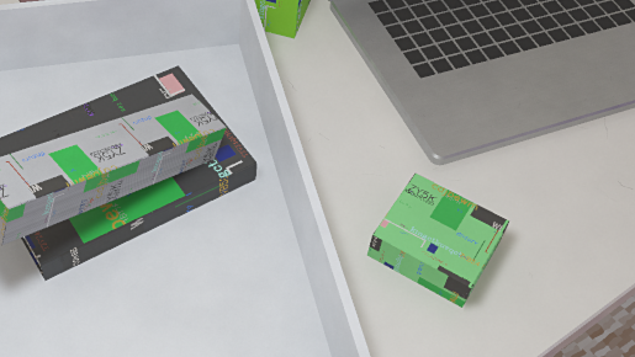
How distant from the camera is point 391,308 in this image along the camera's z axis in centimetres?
67.5

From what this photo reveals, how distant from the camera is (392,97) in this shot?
2.629ft

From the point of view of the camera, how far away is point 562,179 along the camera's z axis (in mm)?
773

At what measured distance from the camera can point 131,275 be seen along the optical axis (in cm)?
66.4

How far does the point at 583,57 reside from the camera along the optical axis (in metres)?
0.856

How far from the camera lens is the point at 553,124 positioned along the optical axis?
0.797m

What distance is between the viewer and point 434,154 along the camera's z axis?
29.93 inches

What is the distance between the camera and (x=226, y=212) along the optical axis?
2.329 ft

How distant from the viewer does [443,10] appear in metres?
0.877
